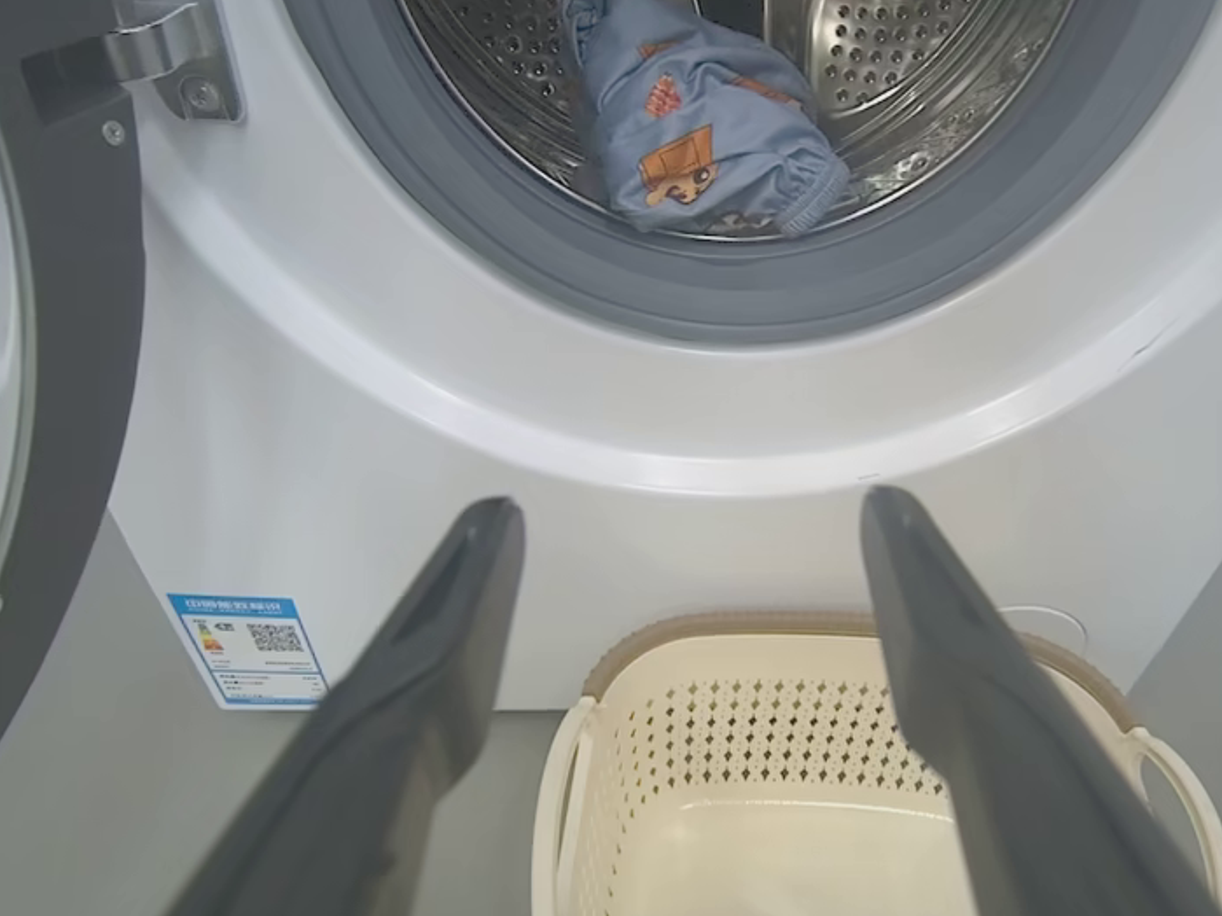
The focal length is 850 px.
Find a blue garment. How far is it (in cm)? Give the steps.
Position in the image: (710, 152)
Edge pixels: (589, 126), (807, 84)
Size in the image = sqrt((807 - 589)^2 + (126 - 84)^2) = 222 px
Actual size ≈ 11.0 cm
Distance = focal length * actual size / size in the image = 850 * 11.0 / 222 = 42.1 cm
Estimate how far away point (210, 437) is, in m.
0.358
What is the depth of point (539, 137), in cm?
38.3
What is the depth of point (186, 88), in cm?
28.1
